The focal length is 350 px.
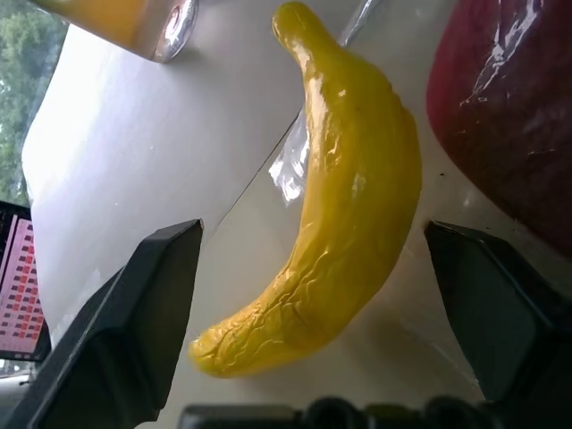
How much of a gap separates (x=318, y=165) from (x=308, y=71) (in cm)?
2.8

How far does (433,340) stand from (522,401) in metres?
0.028

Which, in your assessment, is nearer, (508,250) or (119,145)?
(508,250)

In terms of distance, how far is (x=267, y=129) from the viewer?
0.161m

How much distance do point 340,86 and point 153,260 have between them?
0.056 meters

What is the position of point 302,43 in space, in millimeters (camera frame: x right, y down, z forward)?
(5, -49, 99)

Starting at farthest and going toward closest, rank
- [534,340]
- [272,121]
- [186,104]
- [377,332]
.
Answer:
[186,104] > [272,121] > [377,332] > [534,340]

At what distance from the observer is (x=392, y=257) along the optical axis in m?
0.084

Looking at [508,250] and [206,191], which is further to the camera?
[206,191]

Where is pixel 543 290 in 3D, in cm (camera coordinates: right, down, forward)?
(4.8, 1.4, 6.5)

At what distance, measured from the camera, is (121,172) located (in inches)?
11.25

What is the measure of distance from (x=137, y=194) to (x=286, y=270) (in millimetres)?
201

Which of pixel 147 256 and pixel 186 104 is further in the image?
pixel 186 104

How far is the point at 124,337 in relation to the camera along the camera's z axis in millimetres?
61

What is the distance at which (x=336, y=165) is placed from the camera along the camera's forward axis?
0.259 feet

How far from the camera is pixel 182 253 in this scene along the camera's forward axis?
0.087 metres

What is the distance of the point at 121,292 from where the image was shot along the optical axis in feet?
0.213

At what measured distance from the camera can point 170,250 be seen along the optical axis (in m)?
0.077

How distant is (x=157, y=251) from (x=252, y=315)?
3.6 cm

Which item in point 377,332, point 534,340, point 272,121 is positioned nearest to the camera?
point 534,340

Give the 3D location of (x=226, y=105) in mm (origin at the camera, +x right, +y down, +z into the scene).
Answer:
(-32, -59, 190)

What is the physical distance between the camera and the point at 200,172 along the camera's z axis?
7.74 inches

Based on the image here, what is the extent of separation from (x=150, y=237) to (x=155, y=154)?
0.604 feet
